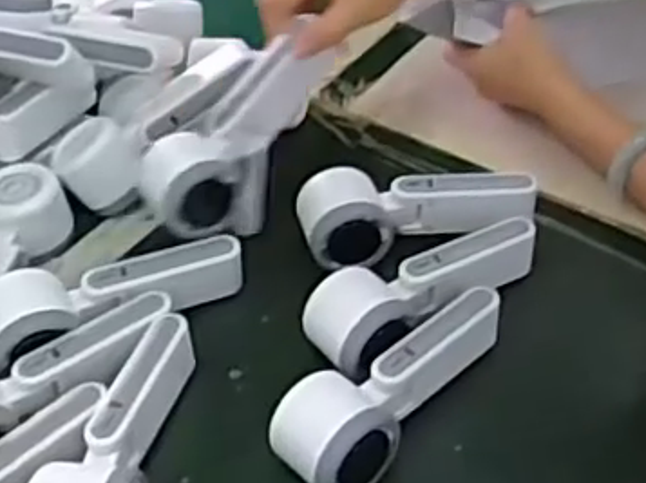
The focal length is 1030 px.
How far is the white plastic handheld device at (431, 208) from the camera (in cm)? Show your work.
Opposite edges: (298, 221), (536, 200)
Real span ~ 16.8 cm
Apparent span = sqrt((536 - 298)**2 + (221 - 200)**2) = 239 px
Distance from the camera = focal length * real span / apparent span = 1030 * 16.8 / 239 = 72.4 cm
